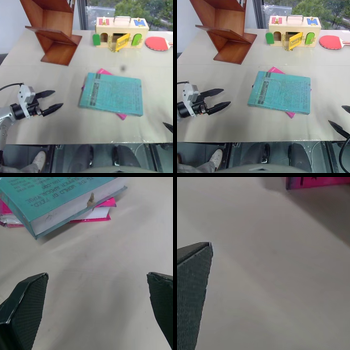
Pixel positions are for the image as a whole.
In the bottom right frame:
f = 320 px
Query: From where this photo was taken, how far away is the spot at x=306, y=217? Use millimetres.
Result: Close to 184 mm.
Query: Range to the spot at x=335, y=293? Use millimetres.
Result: I'd say 153 mm.
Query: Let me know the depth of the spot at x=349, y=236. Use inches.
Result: Close to 6.9 in.
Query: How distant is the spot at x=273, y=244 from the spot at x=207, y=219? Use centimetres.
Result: They're about 4.0 cm apart.
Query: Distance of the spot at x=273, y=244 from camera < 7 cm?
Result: no
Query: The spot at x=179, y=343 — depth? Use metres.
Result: About 0.078 m.
